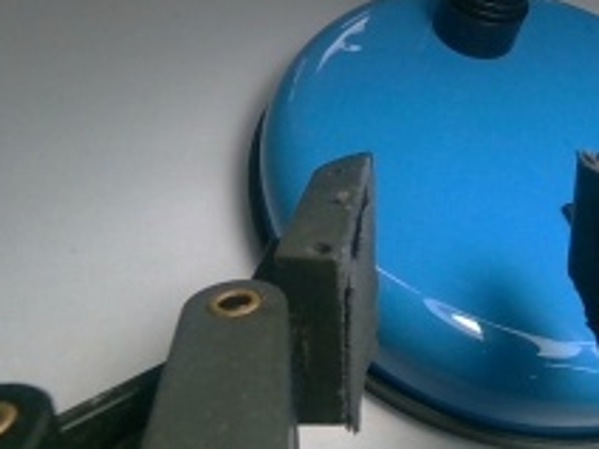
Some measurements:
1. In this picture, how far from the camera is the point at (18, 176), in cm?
About 16.3 cm
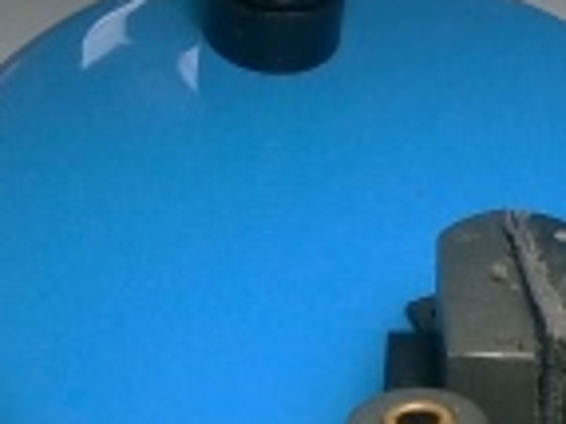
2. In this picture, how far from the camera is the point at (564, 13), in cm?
About 21.8 cm
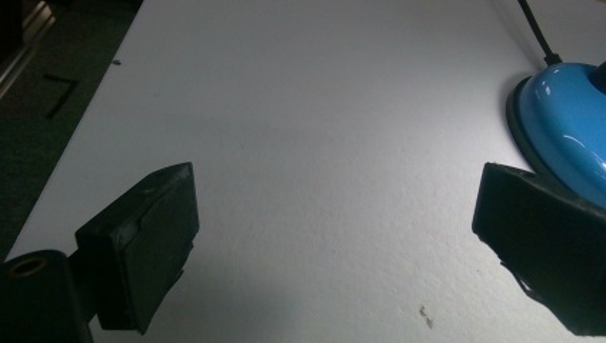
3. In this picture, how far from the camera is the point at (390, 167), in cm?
About 16.3 cm
